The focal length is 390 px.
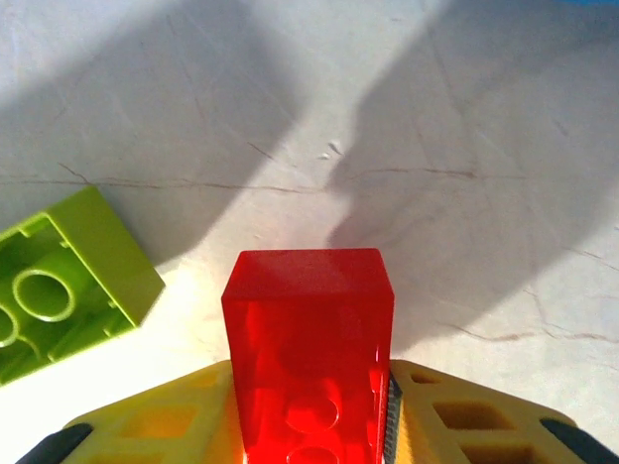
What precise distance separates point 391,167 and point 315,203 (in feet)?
0.068

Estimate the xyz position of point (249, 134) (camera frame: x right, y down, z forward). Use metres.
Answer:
(-0.014, -0.023, 0.093)

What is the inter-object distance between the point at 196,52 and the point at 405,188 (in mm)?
59

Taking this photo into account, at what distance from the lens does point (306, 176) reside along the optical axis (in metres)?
0.097

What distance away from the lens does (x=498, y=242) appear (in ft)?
0.344

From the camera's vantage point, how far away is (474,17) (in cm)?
8.4

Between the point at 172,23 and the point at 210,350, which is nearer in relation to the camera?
the point at 172,23

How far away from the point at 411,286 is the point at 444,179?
3.1cm

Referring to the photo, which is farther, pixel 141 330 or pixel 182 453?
pixel 141 330

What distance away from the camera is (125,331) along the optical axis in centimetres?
8.6

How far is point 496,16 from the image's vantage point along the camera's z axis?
0.277ft

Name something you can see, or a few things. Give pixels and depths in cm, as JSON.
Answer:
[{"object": "lime-green lego", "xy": [64, 293], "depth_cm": 9.0}, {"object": "translucent red lego", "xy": [308, 343], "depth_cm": 7.4}]

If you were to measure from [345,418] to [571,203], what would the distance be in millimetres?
79

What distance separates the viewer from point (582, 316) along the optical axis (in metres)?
0.114

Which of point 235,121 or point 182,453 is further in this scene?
point 235,121

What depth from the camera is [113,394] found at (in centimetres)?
12.4

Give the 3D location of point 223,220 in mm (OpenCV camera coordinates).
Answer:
(-22, -3, 101)

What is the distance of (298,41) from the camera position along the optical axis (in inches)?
3.38
